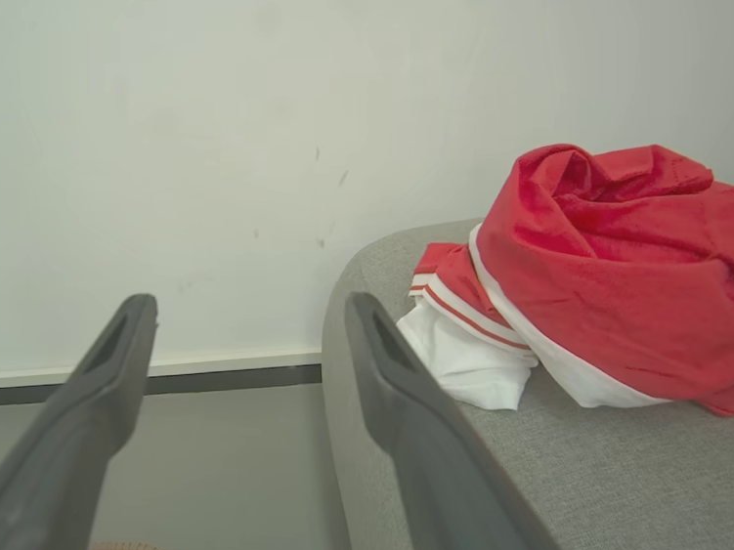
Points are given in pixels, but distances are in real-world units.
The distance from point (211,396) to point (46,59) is 53.6cm.
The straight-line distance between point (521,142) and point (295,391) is 48.3cm.
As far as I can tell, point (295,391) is 76.6cm from the camera.
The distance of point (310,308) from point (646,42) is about 52.2cm.
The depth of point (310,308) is 71.0cm.
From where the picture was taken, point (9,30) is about 47.2cm away.
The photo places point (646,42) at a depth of 62.1cm.
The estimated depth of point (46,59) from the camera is 49.3cm.
